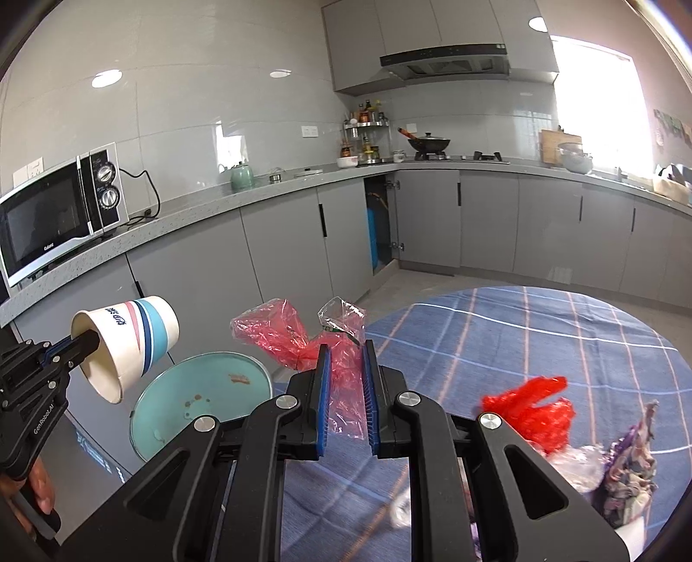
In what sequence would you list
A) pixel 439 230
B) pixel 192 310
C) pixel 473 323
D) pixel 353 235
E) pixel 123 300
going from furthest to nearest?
pixel 439 230 → pixel 353 235 → pixel 192 310 → pixel 123 300 → pixel 473 323

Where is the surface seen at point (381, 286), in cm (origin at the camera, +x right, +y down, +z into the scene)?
(26.4, 1.8, 178.3)

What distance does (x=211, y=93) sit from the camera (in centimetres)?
106.2

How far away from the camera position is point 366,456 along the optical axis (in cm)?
19.4

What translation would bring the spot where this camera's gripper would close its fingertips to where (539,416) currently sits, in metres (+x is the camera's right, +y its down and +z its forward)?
(0.152, 0.066, 0.015)

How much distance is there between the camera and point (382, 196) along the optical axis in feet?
6.044

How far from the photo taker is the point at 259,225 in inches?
34.63

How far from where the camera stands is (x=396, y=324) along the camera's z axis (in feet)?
1.181

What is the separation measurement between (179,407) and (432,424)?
1.460 ft

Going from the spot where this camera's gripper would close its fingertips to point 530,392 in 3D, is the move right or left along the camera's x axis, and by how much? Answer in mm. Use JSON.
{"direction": "right", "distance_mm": 150}

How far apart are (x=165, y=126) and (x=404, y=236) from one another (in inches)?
65.96

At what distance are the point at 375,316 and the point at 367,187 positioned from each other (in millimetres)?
940

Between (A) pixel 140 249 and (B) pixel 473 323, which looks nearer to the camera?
(B) pixel 473 323

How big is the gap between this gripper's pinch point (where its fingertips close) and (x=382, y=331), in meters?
0.230

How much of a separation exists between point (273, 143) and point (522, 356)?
5.653 ft

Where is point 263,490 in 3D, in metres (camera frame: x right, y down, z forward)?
(-0.017, 0.044, 0.042)

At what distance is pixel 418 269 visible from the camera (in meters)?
1.918

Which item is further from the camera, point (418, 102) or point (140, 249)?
point (418, 102)

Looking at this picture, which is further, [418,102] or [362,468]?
[418,102]

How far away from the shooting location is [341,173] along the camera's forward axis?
1.182m

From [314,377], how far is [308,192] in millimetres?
1043

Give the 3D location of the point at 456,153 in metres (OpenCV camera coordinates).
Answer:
(0.938, -1.062, 1.851)

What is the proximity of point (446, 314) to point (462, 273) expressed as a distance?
1.546 metres

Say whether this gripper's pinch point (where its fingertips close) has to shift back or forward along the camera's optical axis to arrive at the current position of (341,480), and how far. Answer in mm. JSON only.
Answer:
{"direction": "forward", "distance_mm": 44}

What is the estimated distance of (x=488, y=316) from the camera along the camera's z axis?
0.345 meters

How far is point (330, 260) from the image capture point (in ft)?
4.122

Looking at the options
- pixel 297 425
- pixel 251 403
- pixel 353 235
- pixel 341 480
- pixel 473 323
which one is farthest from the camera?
pixel 353 235
